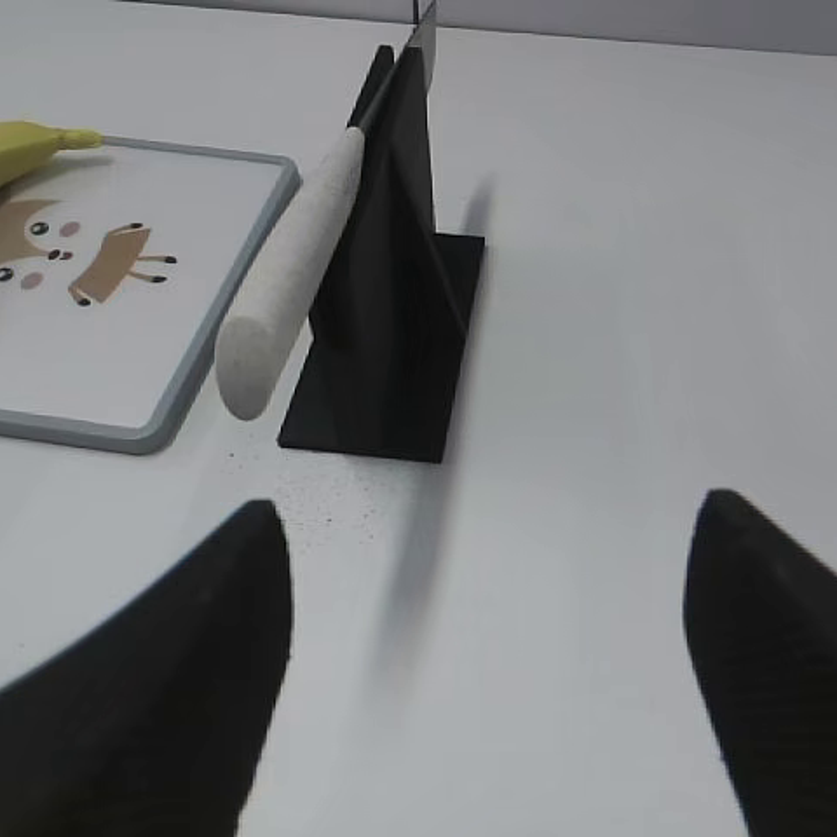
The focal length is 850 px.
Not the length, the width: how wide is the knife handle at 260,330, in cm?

The physical width of the knife handle at 260,330 comes out to 2.1 centimeters.

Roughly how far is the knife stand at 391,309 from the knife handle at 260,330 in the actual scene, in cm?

The distance of the knife stand at 391,309 from the knife handle at 260,330 is about 14.5 centimeters.

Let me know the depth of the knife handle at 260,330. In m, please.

The camera is separated from the knife handle at 260,330 by 0.255 meters.

